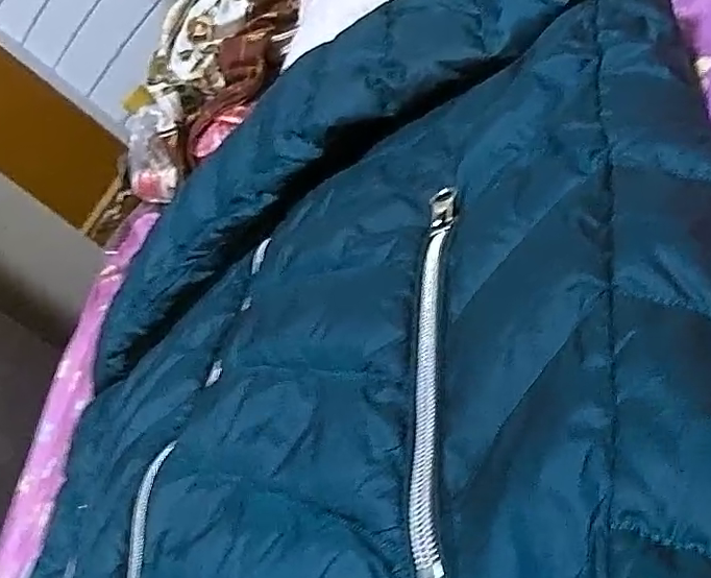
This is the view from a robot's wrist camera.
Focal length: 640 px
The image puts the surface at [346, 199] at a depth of 33 centimetres.
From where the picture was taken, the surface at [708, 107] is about 22 centimetres away.
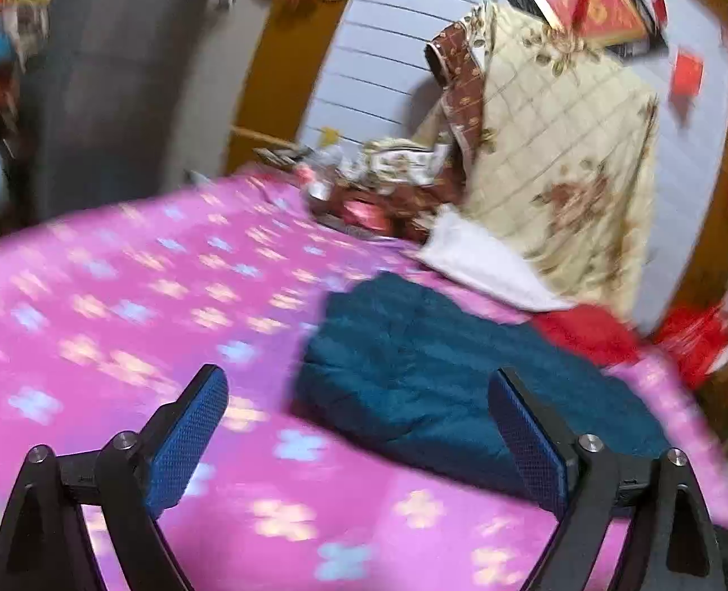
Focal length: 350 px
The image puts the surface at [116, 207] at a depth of 55 centimetres.
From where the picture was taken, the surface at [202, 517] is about 19 centimetres away.
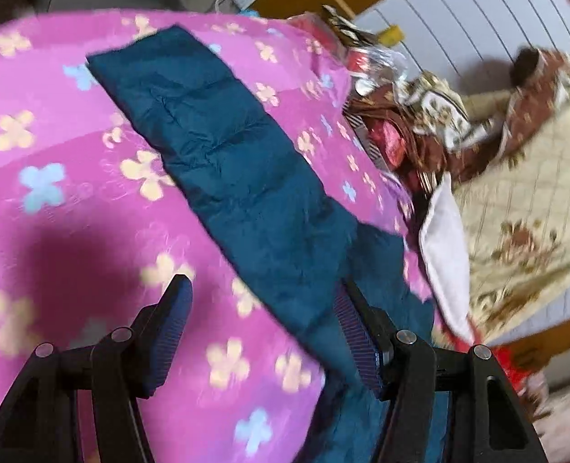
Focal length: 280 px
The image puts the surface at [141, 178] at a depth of 20 centimetres.
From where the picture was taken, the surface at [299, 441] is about 22 centimetres away.
